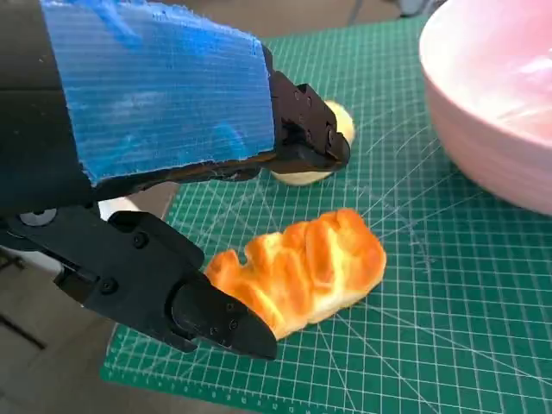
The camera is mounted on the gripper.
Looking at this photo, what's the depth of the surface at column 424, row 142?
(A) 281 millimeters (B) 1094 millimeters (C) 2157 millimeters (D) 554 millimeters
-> A
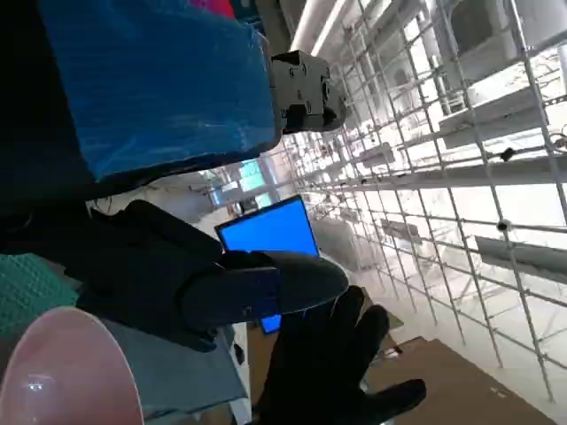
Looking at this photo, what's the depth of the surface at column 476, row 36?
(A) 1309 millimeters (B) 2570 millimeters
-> B
